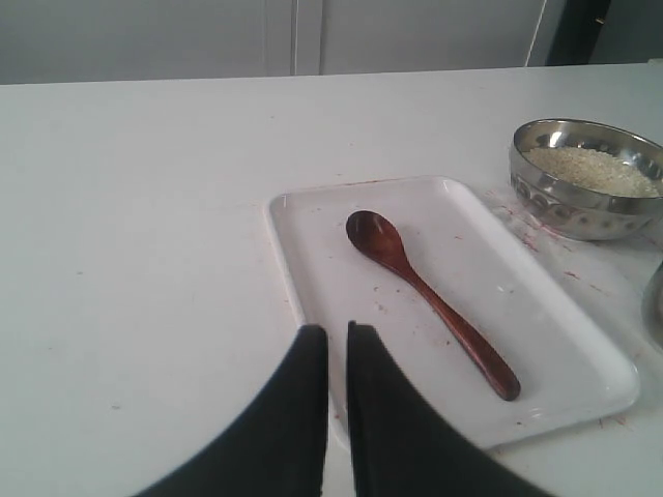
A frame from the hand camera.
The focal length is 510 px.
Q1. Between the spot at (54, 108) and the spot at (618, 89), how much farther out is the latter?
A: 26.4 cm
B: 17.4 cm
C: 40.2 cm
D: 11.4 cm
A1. B

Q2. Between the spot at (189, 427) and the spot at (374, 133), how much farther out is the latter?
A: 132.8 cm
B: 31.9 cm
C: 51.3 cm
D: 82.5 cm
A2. B

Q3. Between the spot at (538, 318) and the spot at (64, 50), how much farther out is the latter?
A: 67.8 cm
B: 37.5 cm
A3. B

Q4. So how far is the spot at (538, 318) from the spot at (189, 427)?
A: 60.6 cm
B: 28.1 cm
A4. B

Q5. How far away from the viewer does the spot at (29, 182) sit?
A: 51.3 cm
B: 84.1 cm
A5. A

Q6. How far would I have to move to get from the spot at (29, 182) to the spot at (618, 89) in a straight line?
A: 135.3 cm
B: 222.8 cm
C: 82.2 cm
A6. C

